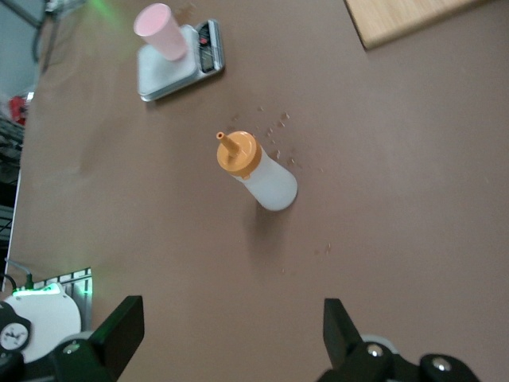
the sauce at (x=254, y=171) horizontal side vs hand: Right.
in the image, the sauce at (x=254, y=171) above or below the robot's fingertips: Above.
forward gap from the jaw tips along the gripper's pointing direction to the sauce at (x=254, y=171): 8 inches.
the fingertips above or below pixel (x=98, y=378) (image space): Above.
